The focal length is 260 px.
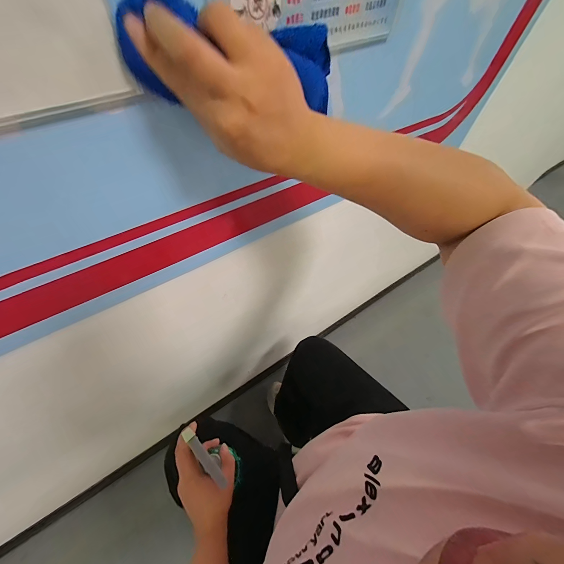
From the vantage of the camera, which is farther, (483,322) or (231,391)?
(231,391)

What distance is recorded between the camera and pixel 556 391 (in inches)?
6.55

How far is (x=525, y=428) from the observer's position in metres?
0.164

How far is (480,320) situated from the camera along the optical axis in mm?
223

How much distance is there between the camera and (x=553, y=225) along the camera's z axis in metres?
0.214

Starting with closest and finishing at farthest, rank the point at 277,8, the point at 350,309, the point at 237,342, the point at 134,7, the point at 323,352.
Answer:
1. the point at 134,7
2. the point at 277,8
3. the point at 237,342
4. the point at 323,352
5. the point at 350,309

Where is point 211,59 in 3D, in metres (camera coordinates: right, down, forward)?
(-0.042, -0.134, 0.157)

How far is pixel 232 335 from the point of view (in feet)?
2.156

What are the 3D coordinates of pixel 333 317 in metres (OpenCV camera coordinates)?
(0.177, 0.122, 0.897)

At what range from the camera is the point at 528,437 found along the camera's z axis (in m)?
0.162

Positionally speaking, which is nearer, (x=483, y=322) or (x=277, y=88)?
(x=277, y=88)

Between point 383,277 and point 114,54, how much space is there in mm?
724

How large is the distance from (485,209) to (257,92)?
22.8cm

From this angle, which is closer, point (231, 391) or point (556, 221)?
point (556, 221)

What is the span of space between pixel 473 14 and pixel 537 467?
538mm

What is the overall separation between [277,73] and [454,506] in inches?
12.63

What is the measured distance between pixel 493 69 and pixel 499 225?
1.586ft

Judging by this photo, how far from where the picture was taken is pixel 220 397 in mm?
834

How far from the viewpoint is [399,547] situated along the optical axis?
0.185 metres

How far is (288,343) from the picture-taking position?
0.943 m

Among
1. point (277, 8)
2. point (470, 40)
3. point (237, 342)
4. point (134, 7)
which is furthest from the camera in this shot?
point (237, 342)

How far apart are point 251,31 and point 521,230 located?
0.252 meters

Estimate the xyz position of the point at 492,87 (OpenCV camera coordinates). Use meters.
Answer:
(0.404, -0.374, 0.501)
